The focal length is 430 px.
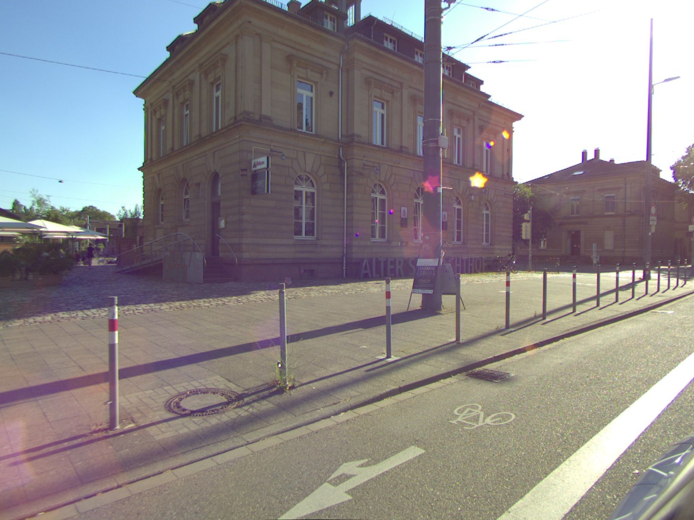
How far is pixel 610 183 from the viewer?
5065 centimetres

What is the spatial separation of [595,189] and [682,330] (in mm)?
48906

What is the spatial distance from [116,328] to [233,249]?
363 inches

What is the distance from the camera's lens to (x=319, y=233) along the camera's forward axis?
1864 centimetres

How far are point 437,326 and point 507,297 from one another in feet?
18.9

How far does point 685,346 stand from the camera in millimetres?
7419

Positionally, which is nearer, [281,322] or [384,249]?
[281,322]

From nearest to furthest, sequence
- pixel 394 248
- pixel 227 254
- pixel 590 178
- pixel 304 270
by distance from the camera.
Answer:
1. pixel 227 254
2. pixel 304 270
3. pixel 394 248
4. pixel 590 178

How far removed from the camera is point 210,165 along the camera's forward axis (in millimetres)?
17964

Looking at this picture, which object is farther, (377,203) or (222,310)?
(377,203)

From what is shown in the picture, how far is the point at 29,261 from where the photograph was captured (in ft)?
52.1

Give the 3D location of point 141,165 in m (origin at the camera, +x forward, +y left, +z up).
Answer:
(24.01, 11.85, 5.25)

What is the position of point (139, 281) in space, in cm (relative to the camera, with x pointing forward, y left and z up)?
(1717, 855, -83)

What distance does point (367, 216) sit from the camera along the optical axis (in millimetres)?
19732

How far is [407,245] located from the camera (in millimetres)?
21773

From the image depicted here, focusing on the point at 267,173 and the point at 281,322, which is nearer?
the point at 281,322

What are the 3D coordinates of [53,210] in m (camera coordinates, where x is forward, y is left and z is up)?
(45.54, 32.56, 5.28)

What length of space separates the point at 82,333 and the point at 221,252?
1040 cm

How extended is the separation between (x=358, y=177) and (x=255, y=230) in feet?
18.3

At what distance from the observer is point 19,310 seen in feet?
30.3

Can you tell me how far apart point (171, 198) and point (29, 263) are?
278 inches

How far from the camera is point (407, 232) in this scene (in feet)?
71.3

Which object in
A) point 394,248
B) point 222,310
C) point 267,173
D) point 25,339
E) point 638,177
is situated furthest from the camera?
point 638,177
